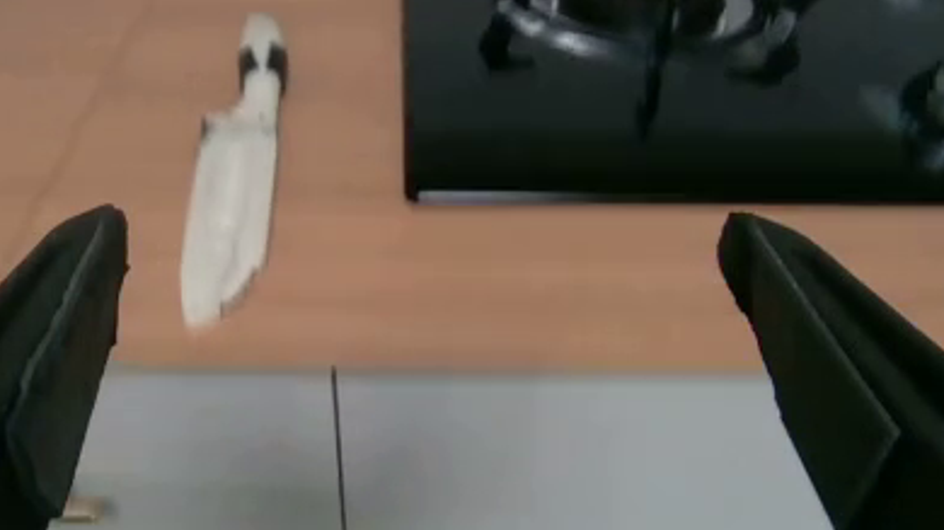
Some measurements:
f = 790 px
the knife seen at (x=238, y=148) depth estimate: 39.1 cm
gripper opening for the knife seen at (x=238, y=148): 3.7 cm
